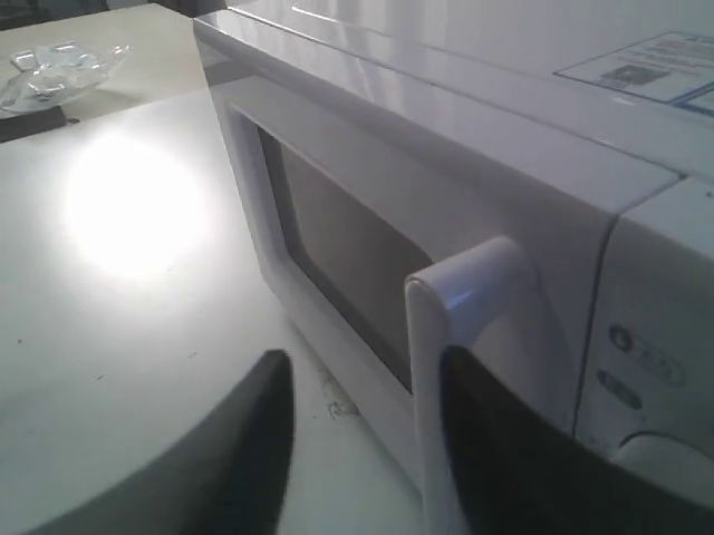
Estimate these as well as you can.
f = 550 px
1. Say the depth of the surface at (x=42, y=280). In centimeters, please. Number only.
61.0
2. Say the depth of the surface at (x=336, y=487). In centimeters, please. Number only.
37.6
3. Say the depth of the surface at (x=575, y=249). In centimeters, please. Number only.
15.8
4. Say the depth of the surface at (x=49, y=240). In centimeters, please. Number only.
67.9
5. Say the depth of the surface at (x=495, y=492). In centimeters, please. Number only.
7.9
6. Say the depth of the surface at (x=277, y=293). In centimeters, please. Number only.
50.8
